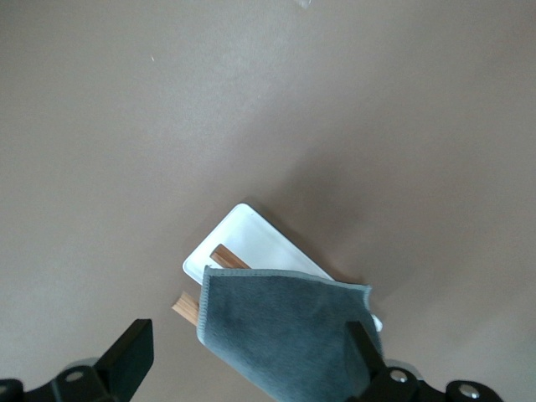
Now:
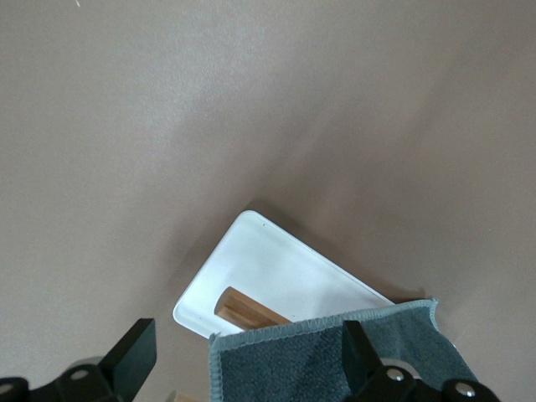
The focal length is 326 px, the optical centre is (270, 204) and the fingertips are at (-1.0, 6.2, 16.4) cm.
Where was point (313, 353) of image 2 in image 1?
[262, 287]
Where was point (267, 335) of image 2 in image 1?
[237, 273]
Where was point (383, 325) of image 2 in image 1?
[312, 284]
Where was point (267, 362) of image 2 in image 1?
[234, 287]
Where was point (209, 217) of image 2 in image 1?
[216, 204]
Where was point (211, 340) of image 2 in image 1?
[206, 269]
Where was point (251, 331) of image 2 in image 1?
[228, 269]
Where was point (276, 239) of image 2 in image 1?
[259, 225]
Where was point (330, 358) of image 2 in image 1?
[271, 292]
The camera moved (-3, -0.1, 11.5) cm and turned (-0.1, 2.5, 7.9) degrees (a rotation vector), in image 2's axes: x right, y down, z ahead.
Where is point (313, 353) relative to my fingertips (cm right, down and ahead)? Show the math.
In image 1: (262, 287)
Lens distortion: small
Corrected for the turn = (262, 287) rotated by (0.1, -2.5, -7.9) degrees = (259, 288)
Parallax in y = 288 - 353 = -65 px
Pixels from centre = 288 - 204 = 84 px
Depth = (focal length · move down - pixels from centre · move ahead) / parallax = (326 · (-0.1) - 84 · 11.5) / (-65) = (-32.6 - 966) / (-65) = -998.6 / (-65) = 15.4 cm
Right of the camera = (x - centre x) · depth / focal length = (313 - 270) · 15.4 / 326 = 2.0 cm
Down from the camera = (y - centre y) · depth / focal length = (353 - 204) · 15.4 / 326 = 7.0 cm
From the fingertips = (right, down, depth) - fingertips = (2.0, 7.0, 15.4) - (-1.0, 6.2, 16.4) = (3.0, 0.8, -1.0) cm
Is that point where the fingertips would close? maybe
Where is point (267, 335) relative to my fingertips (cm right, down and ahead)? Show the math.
In image 1: (237, 273)
Lens distortion: small
Corrected for the turn = (237, 273) rotated by (0.1, -2.5, -7.9) degrees = (232, 278)
Parallax in y = 278 - 335 = -57 px
Pixels from centre = 278 - 204 = 74 px
Depth = (focal length · move down - pixels from centre · move ahead) / parallax = (326 · (-0.1) - 74 · 11.5) / (-57) = (-32.6 - 851) / (-57) = -883.6 / (-57) = 15.5 cm
Right of the camera = (x - centre x) · depth / focal length = (267 - 270) · 15.5 / 326 = -0.1 cm
Down from the camera = (y - centre y) · depth / focal length = (335 - 204) · 15.5 / 326 = 6.2 cm
From the fingertips = (right, down, depth) - fingertips = (-0.1, 6.2, 15.5) - (-1.0, 6.2, 16.4) = (0.9, 0.0, -0.9) cm
Is that point where the fingertips would close? yes
